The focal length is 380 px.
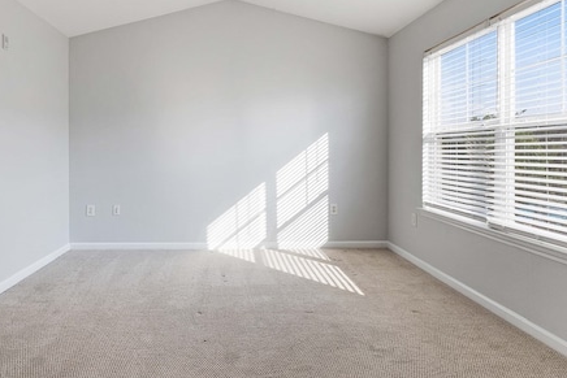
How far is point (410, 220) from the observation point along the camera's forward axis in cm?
425

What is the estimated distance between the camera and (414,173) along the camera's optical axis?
4132mm

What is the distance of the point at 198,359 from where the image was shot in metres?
2.14

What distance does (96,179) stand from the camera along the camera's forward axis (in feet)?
13.8

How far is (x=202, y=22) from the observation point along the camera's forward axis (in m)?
4.25

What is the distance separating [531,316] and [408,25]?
289 centimetres

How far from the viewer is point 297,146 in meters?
4.52

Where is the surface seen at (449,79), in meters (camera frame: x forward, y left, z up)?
(3.53, -1.45, 0.99)

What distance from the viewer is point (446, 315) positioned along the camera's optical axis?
2929 millimetres

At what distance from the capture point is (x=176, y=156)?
433 centimetres

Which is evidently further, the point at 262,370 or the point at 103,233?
the point at 103,233

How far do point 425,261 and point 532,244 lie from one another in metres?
1.38

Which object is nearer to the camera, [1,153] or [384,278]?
[1,153]

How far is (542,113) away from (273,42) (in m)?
2.82

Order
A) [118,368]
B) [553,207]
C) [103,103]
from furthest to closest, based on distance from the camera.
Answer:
[103,103] > [553,207] > [118,368]

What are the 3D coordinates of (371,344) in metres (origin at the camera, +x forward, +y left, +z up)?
(2.43, -0.50, -0.92)

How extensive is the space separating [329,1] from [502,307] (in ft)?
10.0

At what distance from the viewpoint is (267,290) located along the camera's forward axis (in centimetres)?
325

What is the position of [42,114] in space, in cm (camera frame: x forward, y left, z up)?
(348, 243, 75)

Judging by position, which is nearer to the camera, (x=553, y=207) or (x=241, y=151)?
(x=553, y=207)

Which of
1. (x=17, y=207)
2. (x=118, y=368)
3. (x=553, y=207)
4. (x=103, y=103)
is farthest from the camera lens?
(x=103, y=103)

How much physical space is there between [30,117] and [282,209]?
2.85 m

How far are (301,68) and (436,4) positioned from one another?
59.5 inches
